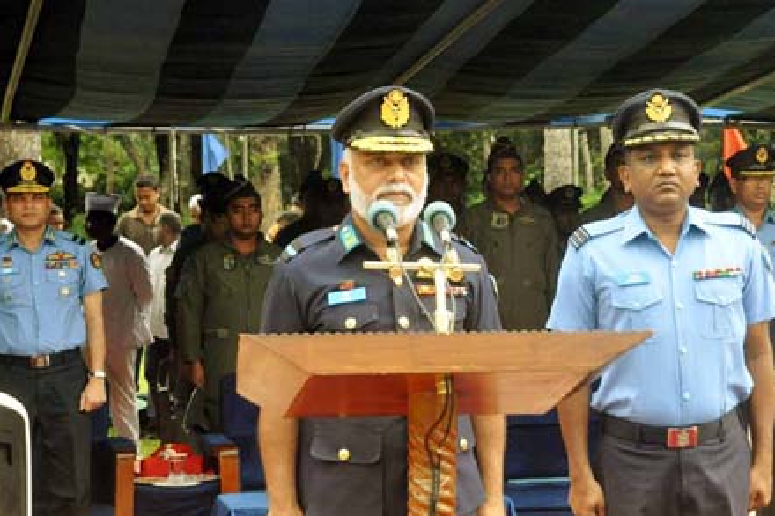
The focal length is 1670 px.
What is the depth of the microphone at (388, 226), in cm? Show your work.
Opposite edges: (385, 200), (394, 281)
Real span parallel to the image plane ~ 18.6 cm
Apparent span = sqrt((394 - 385)**2 + (281 - 200)**2) = 81 px
Depth = focal length * real span / apparent span = 1670 * 18.6 / 81 = 383.5 cm
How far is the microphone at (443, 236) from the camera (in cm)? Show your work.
Opposite edges: (432, 201), (462, 278)
Real span parallel to the image plane ~ 17.9 cm
Apparent span = sqrt((462 - 432)**2 + (278 - 201)**2) = 83 px
Depth = focal length * real span / apparent span = 1670 * 17.9 / 83 = 360.2 cm
